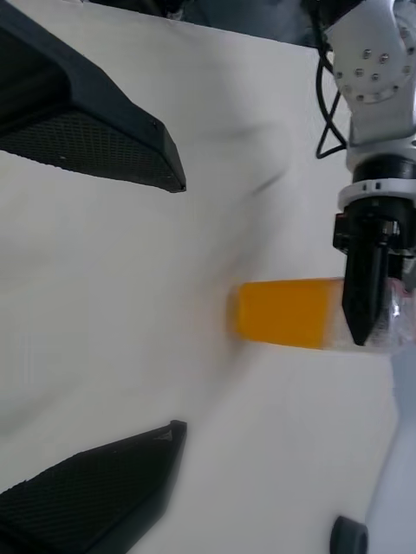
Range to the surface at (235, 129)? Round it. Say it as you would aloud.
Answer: Thirty-three centimetres.
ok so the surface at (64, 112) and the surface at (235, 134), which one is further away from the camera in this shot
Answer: The surface at (235, 134).
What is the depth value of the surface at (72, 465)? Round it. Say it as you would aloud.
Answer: Eight centimetres.
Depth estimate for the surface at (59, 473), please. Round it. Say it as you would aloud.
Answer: Eight centimetres.
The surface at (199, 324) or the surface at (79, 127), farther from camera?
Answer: The surface at (199, 324).
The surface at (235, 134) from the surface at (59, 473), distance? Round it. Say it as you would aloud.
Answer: Thirty-two centimetres.
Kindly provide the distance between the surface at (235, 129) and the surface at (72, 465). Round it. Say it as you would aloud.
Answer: Thirty-two centimetres.
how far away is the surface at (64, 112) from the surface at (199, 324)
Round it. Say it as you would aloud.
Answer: Twenty-four centimetres.
